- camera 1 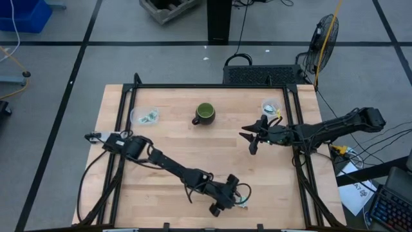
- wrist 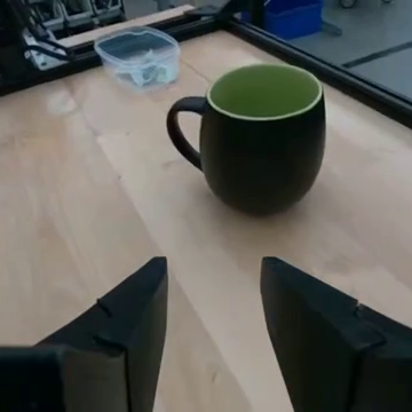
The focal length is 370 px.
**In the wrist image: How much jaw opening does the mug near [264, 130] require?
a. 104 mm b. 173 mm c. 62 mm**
a

